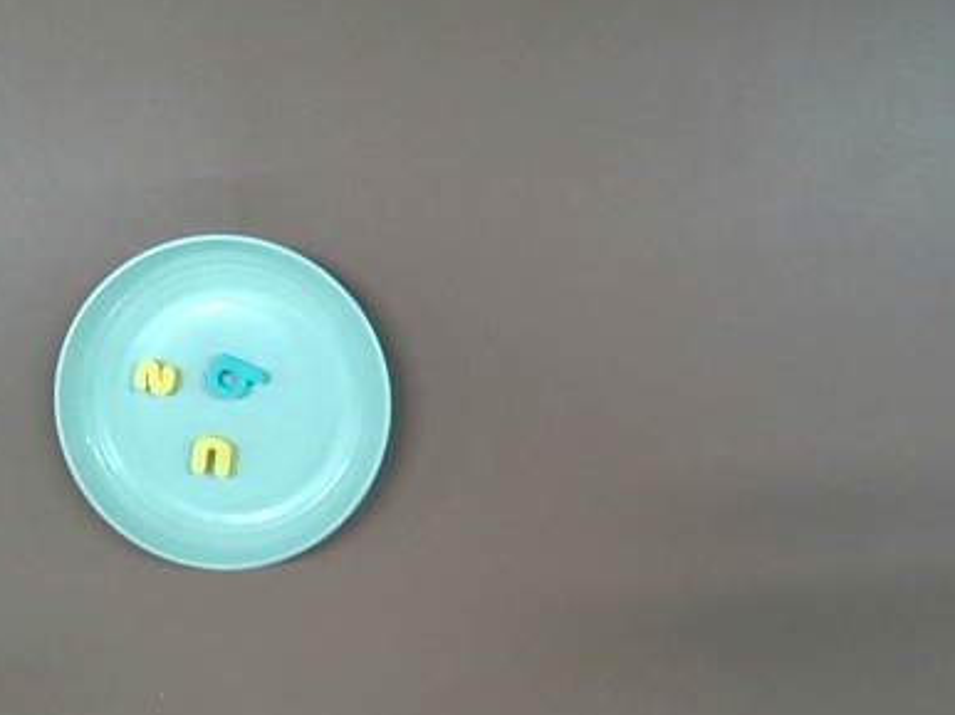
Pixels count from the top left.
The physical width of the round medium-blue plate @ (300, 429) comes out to 19.9 centimeters.
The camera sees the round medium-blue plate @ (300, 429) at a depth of 58.6 centimeters.
